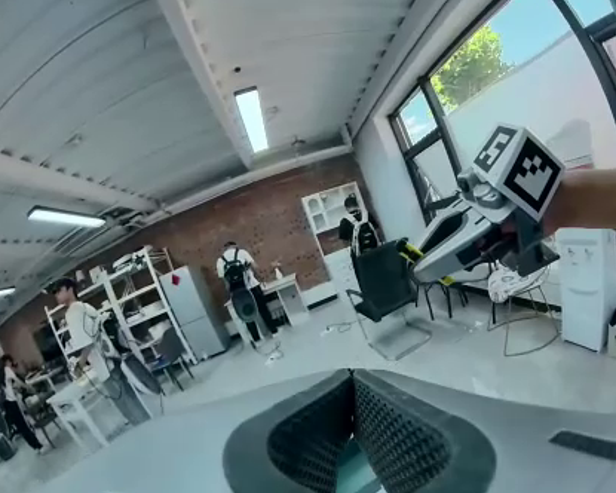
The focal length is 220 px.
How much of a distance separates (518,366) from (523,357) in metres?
0.107

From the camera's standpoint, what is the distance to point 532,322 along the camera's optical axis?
4.192 ft

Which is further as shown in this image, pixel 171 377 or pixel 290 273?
pixel 290 273

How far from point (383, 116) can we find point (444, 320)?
319.6 centimetres

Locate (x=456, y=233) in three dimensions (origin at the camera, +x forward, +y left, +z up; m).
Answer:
(0.213, -0.162, 0.016)

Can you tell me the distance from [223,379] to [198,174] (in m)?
3.317

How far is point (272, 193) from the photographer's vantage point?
14.090 ft

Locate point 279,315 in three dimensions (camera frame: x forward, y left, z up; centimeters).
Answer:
(416.2, 55.6, -129.9)

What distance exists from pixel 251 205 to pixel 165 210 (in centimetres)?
154.0

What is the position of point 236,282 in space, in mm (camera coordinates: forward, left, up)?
(3108, 1001, -496)

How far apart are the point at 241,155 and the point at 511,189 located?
374.9cm

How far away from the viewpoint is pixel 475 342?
1480 millimetres

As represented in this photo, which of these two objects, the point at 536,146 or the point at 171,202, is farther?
the point at 171,202

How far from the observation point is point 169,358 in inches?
105.78

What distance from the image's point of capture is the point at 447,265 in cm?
21.3

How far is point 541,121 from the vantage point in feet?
3.779

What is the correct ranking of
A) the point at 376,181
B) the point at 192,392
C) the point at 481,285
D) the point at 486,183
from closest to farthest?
the point at 486,183
the point at 481,285
the point at 192,392
the point at 376,181

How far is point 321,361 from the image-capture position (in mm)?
2274

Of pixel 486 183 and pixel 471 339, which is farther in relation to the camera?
pixel 471 339

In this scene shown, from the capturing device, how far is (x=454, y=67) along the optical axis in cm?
178.7

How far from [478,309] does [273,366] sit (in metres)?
2.493

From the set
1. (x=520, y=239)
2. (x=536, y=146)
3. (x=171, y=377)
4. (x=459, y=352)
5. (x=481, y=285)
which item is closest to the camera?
(x=536, y=146)

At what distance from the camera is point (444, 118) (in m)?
2.236
